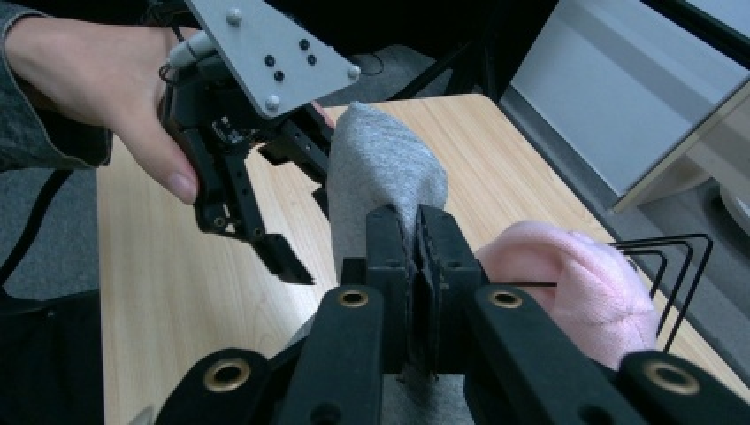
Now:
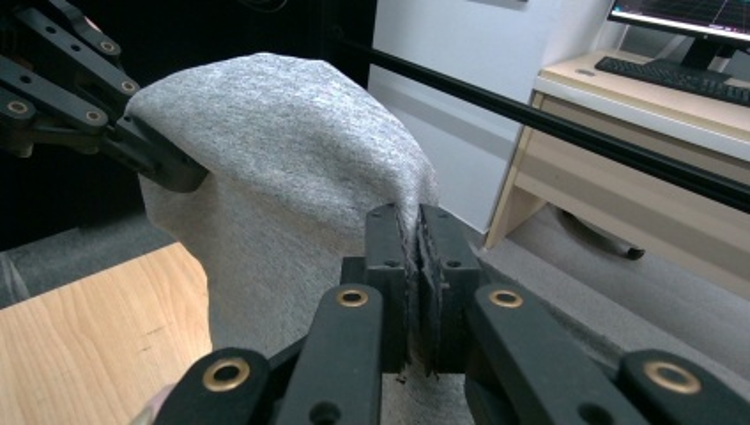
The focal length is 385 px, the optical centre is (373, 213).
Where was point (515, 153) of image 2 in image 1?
[708, 118]
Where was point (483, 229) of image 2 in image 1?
[621, 191]
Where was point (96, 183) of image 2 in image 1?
hidden
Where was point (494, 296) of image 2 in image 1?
on the gripper
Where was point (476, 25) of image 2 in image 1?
out of view
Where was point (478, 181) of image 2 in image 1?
[641, 138]
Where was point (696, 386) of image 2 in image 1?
on the gripper
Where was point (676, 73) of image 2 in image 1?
out of view
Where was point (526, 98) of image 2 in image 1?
out of view
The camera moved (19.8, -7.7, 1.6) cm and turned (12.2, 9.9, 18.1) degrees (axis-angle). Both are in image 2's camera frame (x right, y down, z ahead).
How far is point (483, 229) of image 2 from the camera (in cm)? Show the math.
Match in image 1: (621, 191)
Lens distortion: small
Without the rotation = (621, 191) rotated by (-12.2, -9.9, -18.1) degrees = (530, 211)
Disparity in x = 530 - 483 = 47 px
Pixels from centre = 530 - 373 = 157 px
Depth = (focal length * move right - pixels from centre * move ahead) / disparity = (385 * 19.8 - 157 * 1.6) / 47 = (7623 - 251.2) / 47 = 7371.8 / 47 = 156.8 cm
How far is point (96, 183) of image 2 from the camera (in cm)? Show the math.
Match in image 1: hidden, so can't triangulate
Depth ~ 132.5 cm
